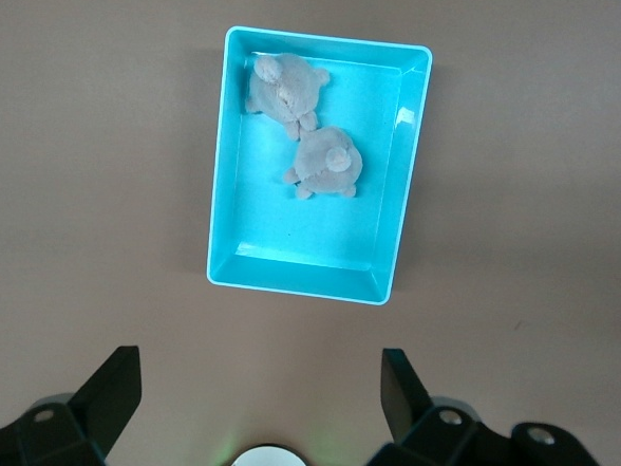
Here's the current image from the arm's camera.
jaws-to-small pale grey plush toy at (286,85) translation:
right by 1 centimeter; up by 20 centimeters; forward by 36 centimeters
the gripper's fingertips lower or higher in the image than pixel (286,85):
lower
